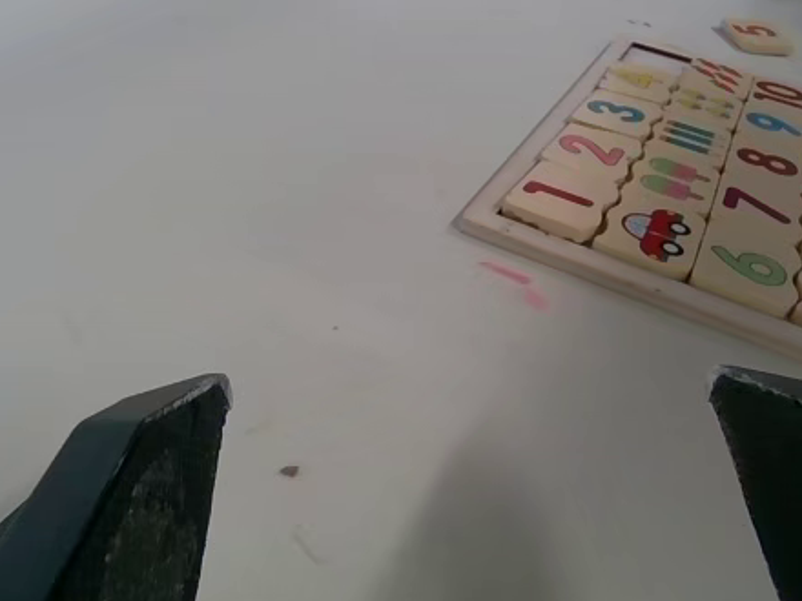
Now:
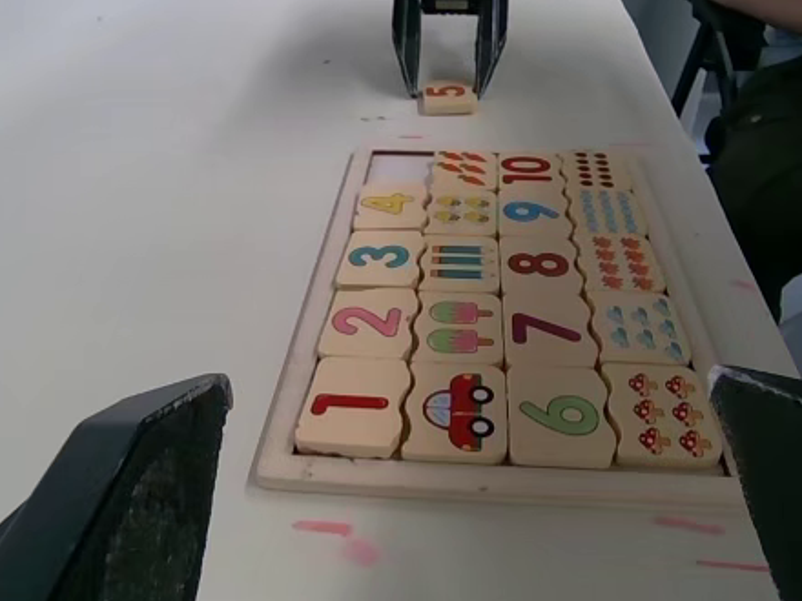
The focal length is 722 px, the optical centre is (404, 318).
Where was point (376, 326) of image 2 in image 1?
[598, 155]
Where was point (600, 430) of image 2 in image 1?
[784, 288]
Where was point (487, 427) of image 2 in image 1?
[677, 250]
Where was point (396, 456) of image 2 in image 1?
[587, 243]
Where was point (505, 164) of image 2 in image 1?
[760, 85]
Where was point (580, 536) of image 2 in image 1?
[736, 353]
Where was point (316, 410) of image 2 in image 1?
[527, 189]
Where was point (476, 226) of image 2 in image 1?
[715, 119]
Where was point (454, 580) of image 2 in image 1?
[610, 340]
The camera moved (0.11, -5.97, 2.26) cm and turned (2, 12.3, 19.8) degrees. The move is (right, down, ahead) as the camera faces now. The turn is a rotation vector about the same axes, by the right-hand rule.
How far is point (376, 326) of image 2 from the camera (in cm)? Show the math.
Match in image 1: (598, 155)
Lens distortion: small
Without the rotation = (598, 155) rotated by (-2, -12.3, -19.8) degrees = (381, 157)
Disparity in y = 157 - 326 = -169 px
Pixels from centre = 157 - 318 = -161 px
Depth = (focal length × move down - pixels from centre × move ahead) / disparity = (722 × (-5.97) - (-161) × 2.26) / (-169) = (-4310.34 - (-363.86)) / (-169) = -3946.48 / (-169) = 23.4 cm
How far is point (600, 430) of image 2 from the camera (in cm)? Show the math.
Match in image 1: (784, 288)
Lens distortion: small
Without the rotation = (784, 288) rotated by (-2, -12.3, -19.8) degrees = (581, 223)
Disparity in y = 223 - 430 = -207 px
Pixels from centre = 223 - 318 = -95 px
Depth = (focal length × move down - pixels from centre × move ahead) / disparity = (722 × (-5.97) - (-95) × 2.26) / (-207) = (-4310.34 - (-214.7)) / (-207) = -4095.64 / (-207) = 19.8 cm
